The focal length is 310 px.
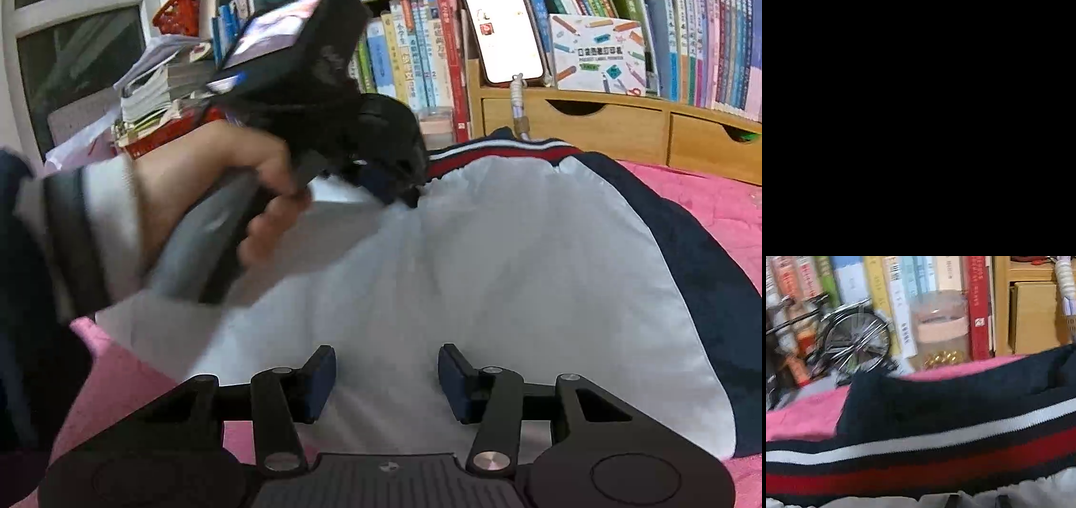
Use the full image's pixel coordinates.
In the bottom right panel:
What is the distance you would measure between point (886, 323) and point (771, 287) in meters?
0.117

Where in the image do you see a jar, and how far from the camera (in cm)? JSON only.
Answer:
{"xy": [940, 327], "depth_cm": 26.2}

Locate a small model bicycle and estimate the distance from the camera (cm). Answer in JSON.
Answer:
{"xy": [845, 335], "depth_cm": 27.9}

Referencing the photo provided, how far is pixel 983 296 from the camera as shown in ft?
0.843

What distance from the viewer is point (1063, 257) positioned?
0.221 meters

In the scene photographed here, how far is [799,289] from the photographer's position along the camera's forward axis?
0.875 ft

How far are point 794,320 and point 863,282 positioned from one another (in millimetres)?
73

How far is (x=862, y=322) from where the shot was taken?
279mm

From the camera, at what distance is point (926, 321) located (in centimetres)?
26.6

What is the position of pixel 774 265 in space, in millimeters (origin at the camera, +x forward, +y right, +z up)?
(251, -139, 110)

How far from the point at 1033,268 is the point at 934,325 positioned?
0.097 m

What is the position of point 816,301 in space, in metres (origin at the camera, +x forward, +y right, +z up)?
(0.273, -0.099, 0.077)

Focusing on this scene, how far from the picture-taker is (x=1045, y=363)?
0.193 metres

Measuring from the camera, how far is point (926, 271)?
0.265 meters

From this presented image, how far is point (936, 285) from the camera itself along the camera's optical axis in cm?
26.5

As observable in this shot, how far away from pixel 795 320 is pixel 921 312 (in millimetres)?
117
